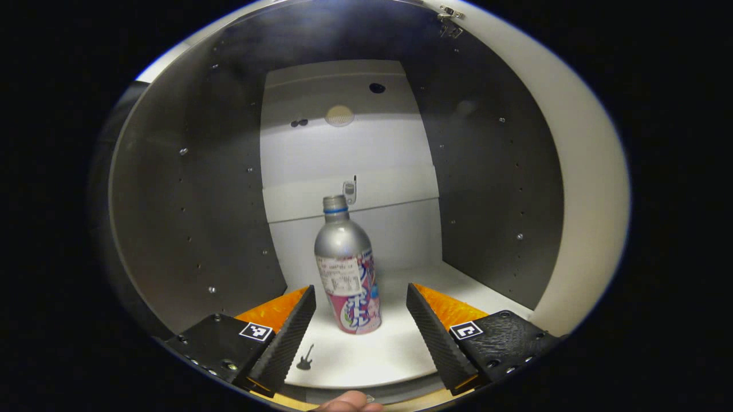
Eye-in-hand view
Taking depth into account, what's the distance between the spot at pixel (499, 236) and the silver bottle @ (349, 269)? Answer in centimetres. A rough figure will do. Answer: distance from the spot at pixel (499, 236) to the silver bottle @ (349, 269) is roughly 19 centimetres
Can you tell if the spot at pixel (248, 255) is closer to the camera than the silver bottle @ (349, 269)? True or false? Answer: False
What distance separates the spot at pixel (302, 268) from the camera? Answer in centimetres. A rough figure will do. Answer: Seen from the camera, the spot at pixel (302, 268) lies at a depth of 32 centimetres.
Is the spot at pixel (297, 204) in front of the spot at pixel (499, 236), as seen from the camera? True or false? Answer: False
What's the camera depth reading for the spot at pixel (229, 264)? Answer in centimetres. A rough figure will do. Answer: Seen from the camera, the spot at pixel (229, 264) lies at a depth of 17 centimetres.
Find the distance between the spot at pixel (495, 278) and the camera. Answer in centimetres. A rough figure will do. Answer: The distance between the lens and the spot at pixel (495, 278) is 19 centimetres.
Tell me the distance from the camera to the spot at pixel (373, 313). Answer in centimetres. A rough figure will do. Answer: Looking through the camera, the spot at pixel (373, 313) is about 17 centimetres away.
